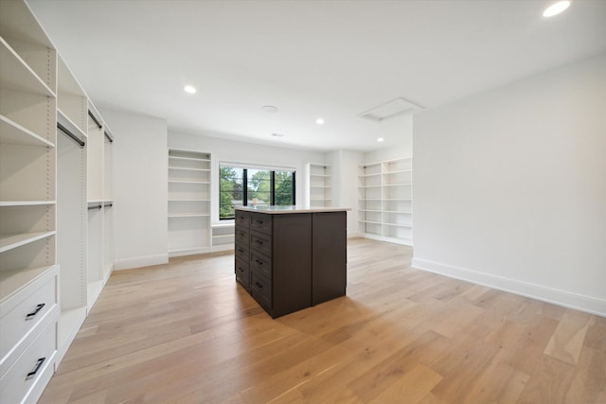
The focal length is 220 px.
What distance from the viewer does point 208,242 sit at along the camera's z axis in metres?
4.79

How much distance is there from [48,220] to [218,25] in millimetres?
1890

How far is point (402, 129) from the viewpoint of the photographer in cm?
450

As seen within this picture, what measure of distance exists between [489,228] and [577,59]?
1922 mm

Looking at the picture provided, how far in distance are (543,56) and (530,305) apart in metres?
2.54

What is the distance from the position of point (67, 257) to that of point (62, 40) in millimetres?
1950

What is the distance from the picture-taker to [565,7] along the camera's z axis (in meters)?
1.61

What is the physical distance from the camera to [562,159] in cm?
236

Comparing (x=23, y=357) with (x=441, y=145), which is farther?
(x=441, y=145)

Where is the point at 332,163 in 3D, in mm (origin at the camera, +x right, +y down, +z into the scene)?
(895, -1165, 6660)

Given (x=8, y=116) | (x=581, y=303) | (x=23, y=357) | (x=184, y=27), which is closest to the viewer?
(x=23, y=357)

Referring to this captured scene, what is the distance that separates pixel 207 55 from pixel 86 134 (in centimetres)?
139

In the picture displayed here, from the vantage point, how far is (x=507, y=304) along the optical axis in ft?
7.84

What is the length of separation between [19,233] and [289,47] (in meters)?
2.43

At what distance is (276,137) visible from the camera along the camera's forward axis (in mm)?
5043

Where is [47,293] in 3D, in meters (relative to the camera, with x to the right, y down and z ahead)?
(-1.64, 0.59, 1.43)

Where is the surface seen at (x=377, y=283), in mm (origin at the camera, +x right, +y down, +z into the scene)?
(996, 1091, 2975)

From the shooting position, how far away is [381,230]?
20.9ft

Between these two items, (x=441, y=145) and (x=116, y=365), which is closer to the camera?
(x=116, y=365)

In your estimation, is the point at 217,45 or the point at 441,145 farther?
the point at 441,145

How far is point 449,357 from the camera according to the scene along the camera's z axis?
1.58 m

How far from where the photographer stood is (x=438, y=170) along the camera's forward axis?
3.37 metres

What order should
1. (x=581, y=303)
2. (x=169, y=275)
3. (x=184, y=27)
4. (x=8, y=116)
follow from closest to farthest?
(x=8, y=116)
(x=184, y=27)
(x=581, y=303)
(x=169, y=275)
